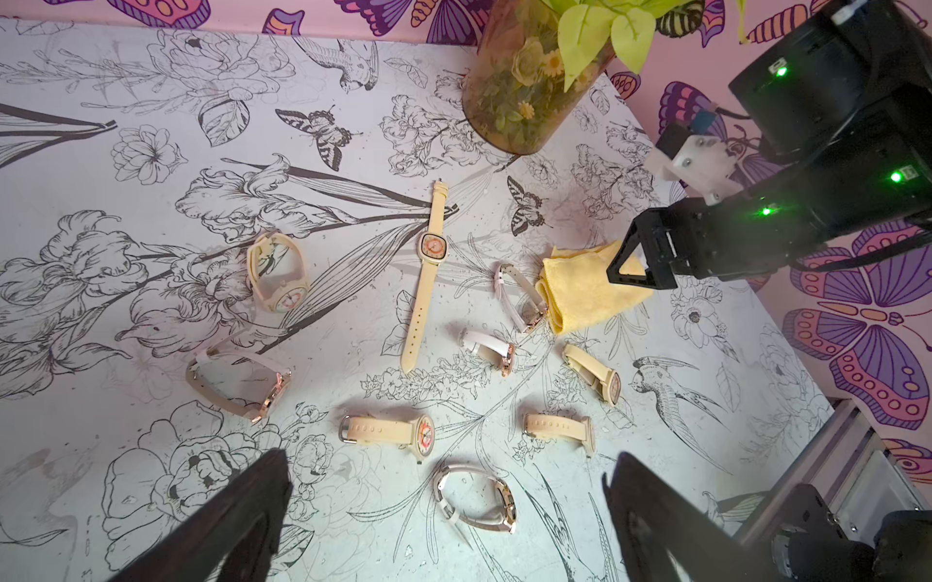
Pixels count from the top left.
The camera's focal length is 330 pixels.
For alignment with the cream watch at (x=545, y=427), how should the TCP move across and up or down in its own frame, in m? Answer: 0.085 m to the right, 0.152 m down.
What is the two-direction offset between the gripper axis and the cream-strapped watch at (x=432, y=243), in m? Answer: 0.020 m to the left, 0.036 m down.
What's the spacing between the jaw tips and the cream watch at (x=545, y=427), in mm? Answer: 227 mm.
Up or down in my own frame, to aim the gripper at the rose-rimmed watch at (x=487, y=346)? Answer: Down.
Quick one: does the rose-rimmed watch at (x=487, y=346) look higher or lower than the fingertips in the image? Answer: Higher.
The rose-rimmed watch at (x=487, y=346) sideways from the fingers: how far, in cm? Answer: 3.4 cm to the right.
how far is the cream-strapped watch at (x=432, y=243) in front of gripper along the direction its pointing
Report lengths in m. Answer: 0.279 m.
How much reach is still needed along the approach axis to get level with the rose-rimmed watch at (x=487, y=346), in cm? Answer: 18.5 cm.
